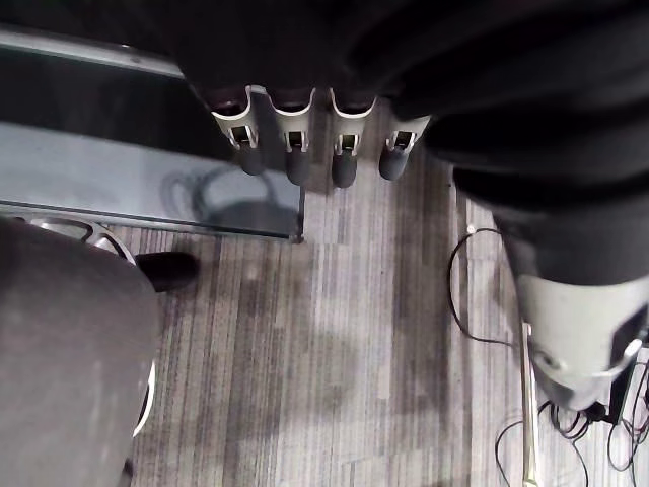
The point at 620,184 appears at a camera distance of 2.5 inches.
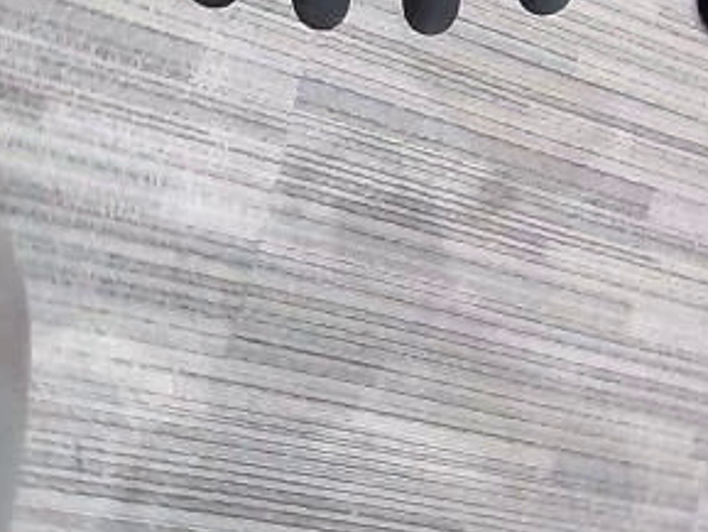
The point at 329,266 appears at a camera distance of 23.6 inches.
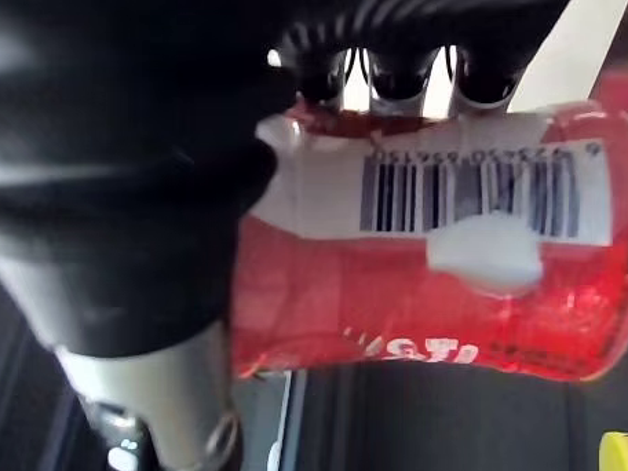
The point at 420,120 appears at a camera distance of 3.9 inches.
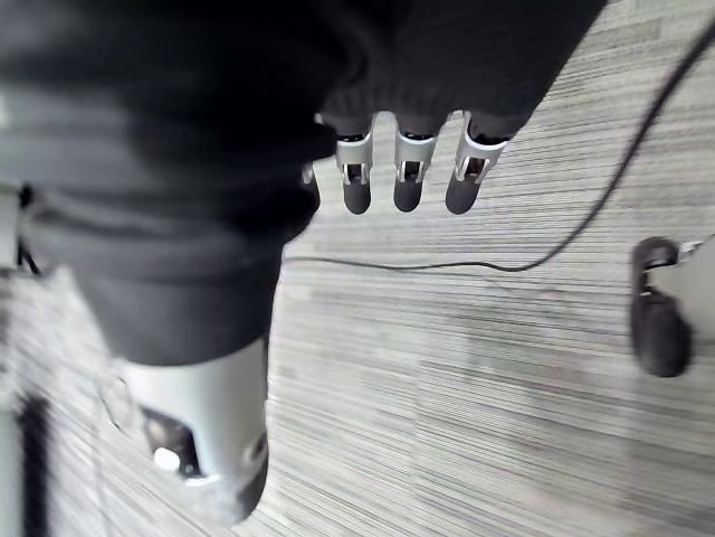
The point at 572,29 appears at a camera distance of 2.5 inches.
